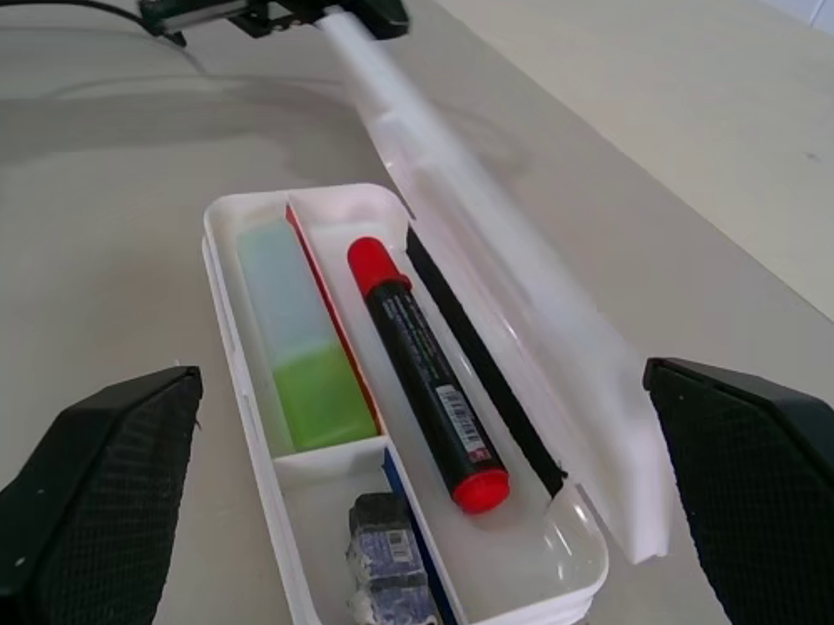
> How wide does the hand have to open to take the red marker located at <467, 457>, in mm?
I'd put it at 17 mm.
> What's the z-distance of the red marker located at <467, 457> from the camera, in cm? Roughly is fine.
Depth: 20 cm.
